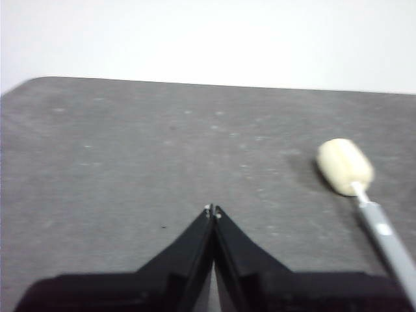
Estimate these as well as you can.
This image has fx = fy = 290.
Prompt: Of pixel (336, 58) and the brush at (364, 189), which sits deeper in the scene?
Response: pixel (336, 58)

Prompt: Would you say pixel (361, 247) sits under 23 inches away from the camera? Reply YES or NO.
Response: YES

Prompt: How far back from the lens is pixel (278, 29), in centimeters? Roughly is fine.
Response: 67 centimeters

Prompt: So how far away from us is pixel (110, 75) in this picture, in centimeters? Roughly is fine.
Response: 70 centimeters

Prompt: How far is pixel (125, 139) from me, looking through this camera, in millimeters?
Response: 461 millimeters

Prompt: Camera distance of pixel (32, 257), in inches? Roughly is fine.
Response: 10 inches

